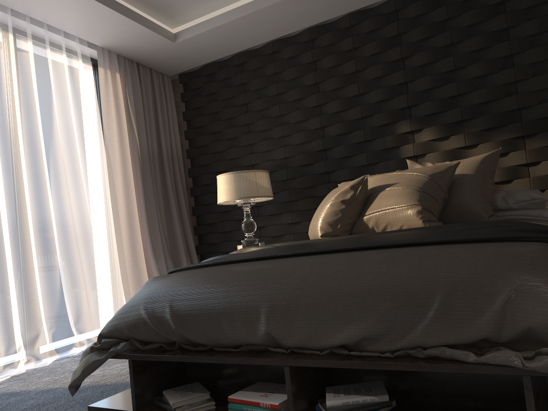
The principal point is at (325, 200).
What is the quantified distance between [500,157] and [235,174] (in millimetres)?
2005

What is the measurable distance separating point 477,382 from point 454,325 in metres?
0.36

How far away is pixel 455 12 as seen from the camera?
3.57 meters

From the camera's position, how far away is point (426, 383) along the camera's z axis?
1.70 meters

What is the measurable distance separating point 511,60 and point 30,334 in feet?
12.6

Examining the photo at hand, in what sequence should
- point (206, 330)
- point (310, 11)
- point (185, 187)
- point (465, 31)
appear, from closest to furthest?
1. point (206, 330)
2. point (465, 31)
3. point (310, 11)
4. point (185, 187)

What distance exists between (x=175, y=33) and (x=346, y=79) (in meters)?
1.58

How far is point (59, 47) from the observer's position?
3696 millimetres

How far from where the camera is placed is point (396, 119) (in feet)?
12.4

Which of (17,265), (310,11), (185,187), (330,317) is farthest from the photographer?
(185,187)

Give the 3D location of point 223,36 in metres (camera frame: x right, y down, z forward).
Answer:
(-0.90, -1.45, 4.16)

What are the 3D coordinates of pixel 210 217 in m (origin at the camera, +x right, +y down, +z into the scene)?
(-1.16, 0.17, 4.71)

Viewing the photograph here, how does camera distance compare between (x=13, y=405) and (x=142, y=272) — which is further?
(x=142, y=272)

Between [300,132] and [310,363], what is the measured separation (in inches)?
113

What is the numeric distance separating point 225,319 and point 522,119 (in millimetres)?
2603

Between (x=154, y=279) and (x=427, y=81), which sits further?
(x=427, y=81)

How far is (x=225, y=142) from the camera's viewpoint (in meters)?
4.65

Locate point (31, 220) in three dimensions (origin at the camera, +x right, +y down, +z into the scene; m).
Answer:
(-2.09, 0.14, 3.35)

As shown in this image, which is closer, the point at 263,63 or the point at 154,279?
the point at 154,279

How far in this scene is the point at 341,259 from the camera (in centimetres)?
176

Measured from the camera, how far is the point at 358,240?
205 centimetres

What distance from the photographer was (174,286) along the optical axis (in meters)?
2.05

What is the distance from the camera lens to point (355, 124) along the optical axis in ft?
13.1
